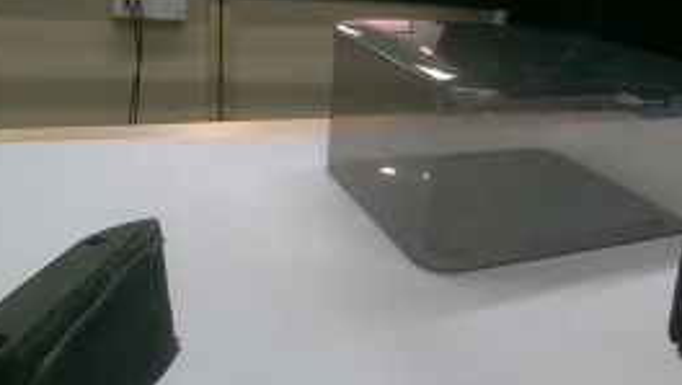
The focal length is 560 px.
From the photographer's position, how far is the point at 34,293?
0.231 feet

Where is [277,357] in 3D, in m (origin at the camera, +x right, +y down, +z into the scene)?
(-0.026, 0.069, 0.232)

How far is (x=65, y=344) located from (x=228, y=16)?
1.531m

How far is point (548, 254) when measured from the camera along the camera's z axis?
0.322 m

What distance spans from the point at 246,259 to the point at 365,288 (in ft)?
0.214

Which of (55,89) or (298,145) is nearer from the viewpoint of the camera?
(298,145)

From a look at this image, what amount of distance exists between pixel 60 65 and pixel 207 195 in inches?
47.39

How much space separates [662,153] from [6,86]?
143.0 cm

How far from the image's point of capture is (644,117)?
30.2 cm

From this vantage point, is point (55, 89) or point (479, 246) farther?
point (55, 89)

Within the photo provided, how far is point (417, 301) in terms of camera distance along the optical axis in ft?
0.906

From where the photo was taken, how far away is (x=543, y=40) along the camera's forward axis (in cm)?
39.5

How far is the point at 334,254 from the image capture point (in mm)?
310

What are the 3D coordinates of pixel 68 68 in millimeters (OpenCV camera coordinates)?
(-652, -297, 1379)

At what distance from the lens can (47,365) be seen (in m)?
0.063

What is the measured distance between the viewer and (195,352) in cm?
23.0

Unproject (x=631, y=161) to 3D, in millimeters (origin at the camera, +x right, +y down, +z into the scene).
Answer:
(166, -18, 313)

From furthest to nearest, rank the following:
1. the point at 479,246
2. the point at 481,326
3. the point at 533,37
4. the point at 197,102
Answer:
the point at 197,102, the point at 533,37, the point at 479,246, the point at 481,326

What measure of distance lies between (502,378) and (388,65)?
172 millimetres

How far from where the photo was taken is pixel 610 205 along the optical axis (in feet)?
1.062

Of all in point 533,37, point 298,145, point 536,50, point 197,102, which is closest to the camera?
point 536,50

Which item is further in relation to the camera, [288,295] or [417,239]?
[417,239]

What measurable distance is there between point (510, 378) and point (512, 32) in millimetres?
271
